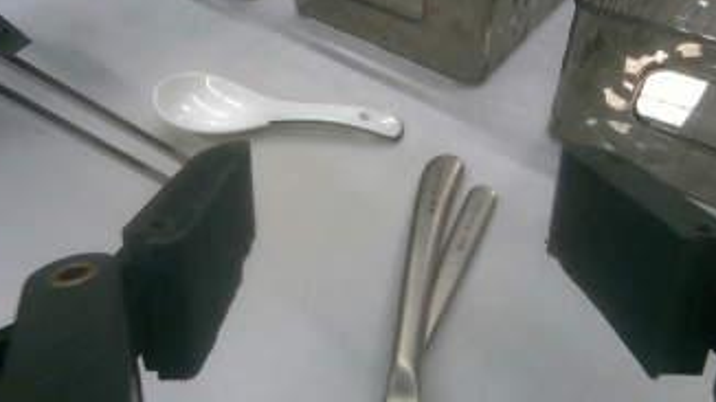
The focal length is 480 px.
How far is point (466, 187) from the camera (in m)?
0.225
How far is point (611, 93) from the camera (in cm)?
20.0
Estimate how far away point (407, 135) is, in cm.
25.1
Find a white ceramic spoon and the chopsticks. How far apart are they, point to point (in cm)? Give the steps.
White ceramic spoon: at (258, 108), depth ≈ 26.6 cm
Chopsticks: at (58, 119), depth ≈ 28.5 cm
Difference across the image ≈ 12.5 cm
Depth difference = 28.5 - 26.6 = 1.9 cm
Total distance = sqrt(difference across the image^2 + depth difference^2) = sqrt(12.5^2 + 1.9^2) = 12.6 cm
